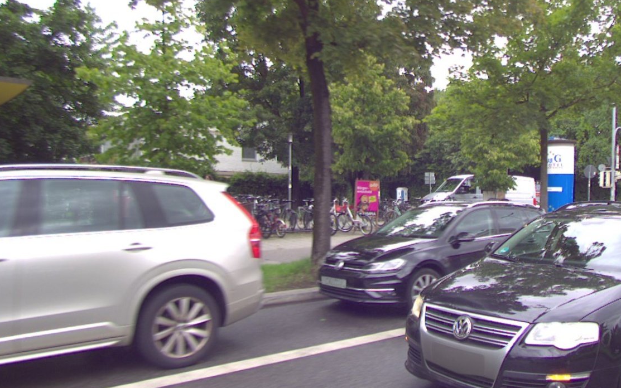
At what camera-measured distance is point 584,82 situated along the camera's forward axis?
1334 cm

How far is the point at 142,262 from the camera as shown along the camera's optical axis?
4.88 meters

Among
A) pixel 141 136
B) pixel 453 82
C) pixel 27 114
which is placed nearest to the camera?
pixel 453 82

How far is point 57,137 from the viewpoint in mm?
20833

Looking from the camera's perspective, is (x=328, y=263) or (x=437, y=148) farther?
(x=437, y=148)

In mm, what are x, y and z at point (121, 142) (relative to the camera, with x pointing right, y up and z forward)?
(-4888, 1283, 15012)

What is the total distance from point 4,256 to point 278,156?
24371 millimetres

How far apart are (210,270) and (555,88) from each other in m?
9.64

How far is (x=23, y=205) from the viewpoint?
448cm

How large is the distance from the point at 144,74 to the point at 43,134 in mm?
8887

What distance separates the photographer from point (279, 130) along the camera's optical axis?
2733cm

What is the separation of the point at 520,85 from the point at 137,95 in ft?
33.1

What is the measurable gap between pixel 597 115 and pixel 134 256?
53671 mm

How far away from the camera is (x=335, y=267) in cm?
738

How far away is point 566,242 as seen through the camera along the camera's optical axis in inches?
225

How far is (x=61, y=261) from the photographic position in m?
4.54

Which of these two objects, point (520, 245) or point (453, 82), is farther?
point (453, 82)

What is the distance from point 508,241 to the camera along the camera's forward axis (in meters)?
5.24

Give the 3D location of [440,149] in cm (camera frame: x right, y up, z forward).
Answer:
(1527, 498, 6361)

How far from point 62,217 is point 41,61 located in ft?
58.7

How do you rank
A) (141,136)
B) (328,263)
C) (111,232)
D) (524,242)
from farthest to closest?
(141,136) > (328,263) > (524,242) > (111,232)

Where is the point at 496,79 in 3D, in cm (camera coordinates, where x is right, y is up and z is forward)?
(420, 247, 1216)
